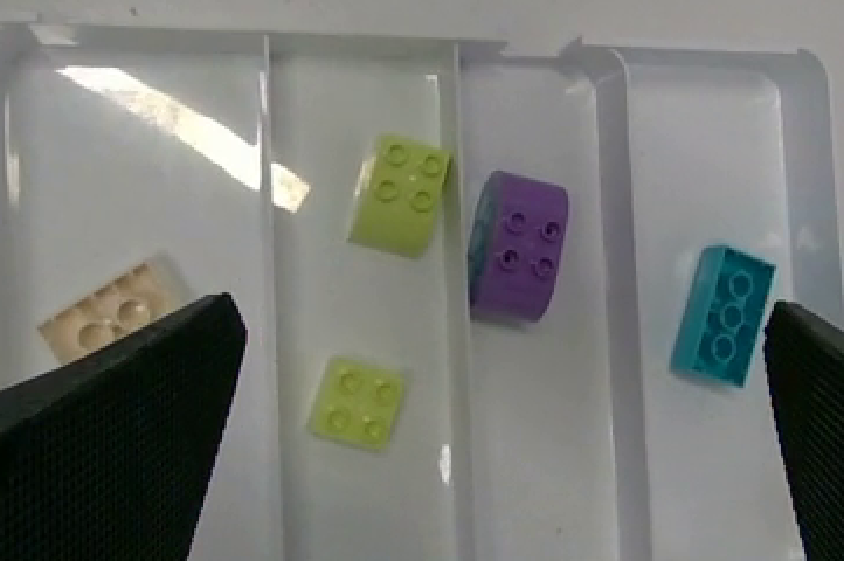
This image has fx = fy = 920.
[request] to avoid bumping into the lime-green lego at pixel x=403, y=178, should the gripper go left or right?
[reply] right
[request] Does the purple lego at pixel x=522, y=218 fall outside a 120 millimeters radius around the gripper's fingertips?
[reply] yes
